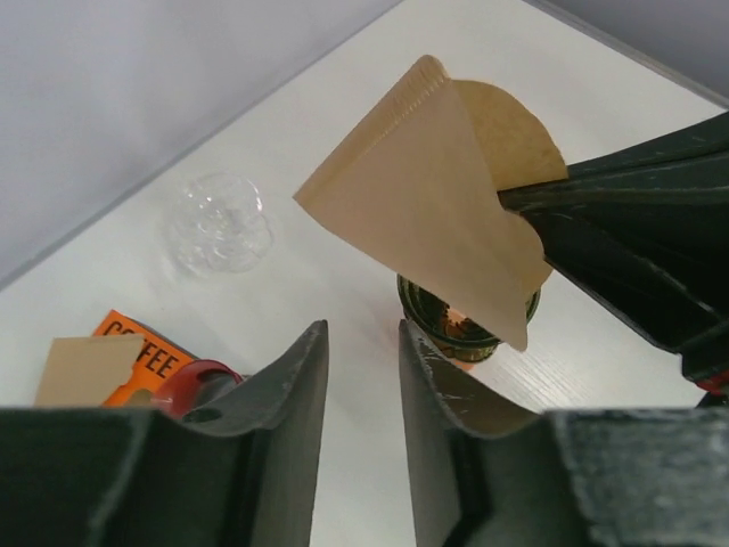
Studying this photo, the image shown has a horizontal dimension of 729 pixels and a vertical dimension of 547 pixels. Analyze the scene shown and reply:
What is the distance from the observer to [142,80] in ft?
1.838

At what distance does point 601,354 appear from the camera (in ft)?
1.650

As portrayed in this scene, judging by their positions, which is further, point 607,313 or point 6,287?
point 6,287

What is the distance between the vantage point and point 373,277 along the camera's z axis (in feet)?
1.839

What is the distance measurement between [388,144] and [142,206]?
61.0cm

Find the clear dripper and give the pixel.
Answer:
[218, 222]

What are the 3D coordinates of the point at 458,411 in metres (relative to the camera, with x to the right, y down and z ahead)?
(0.015, 0.023, 0.076)

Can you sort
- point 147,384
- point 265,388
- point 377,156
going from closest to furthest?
point 265,388 → point 377,156 → point 147,384

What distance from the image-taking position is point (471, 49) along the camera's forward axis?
0.712 metres

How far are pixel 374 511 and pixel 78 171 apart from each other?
558 mm

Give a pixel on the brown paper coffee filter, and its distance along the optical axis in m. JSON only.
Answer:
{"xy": [422, 194], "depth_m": 0.127}

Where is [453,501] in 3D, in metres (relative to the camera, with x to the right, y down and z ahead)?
(0.012, 0.031, 0.061)

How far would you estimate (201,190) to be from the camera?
63.3 cm

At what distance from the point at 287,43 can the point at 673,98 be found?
0.580m

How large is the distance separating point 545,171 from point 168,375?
444 mm

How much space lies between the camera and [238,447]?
0.150 ft

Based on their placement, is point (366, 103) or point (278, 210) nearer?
point (278, 210)

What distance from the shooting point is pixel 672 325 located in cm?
14.5

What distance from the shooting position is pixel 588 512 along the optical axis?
0.030 m
